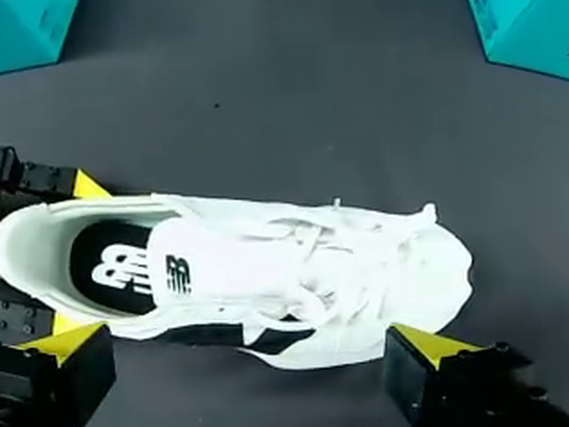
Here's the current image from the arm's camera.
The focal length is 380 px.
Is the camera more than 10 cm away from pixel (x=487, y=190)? Yep
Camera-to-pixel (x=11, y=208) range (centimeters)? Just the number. 22.0
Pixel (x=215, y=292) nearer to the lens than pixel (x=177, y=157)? Yep
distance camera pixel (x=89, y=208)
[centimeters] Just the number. 19.9
